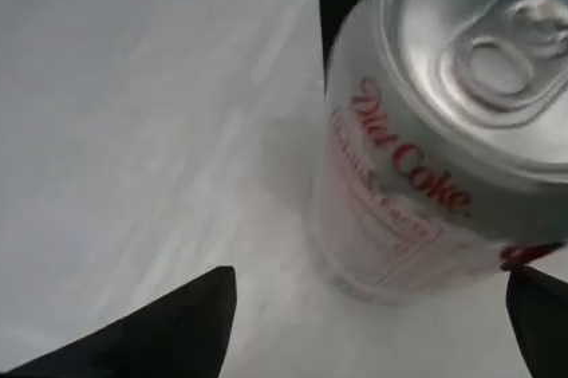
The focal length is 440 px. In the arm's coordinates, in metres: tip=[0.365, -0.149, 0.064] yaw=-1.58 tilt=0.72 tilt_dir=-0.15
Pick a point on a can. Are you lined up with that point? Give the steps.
Can: at (499, 122)
Spot straight below the gripper: (331, 316)
Error right in the picture ≈ 0.013 m
Error up in the picture ≈ 0.017 m
Picture right, in the arm's axes = (cos(yaw), sin(yaw)) = (cos(-1.58), sin(-1.58)) = (-0.009, -1.000)
Picture up, in the arm's axes = (-sin(yaw), cos(yaw)) = (1.000, -0.009)
Move = error right × picture right + error up × picture up = 0.013 × (-0.009, -1.000) + 0.017 × (1.000, -0.009) = (0.017, -0.013) m
Goal = tip + move = (0.365, -0.149) + (0.017, -0.013) = (0.382, -0.162) m
Length of the move = √(0.017² + (-0.013)²) = 0.021 m
Lined up (within 0.02 m)? 0.021 ≥ 0.02, so no
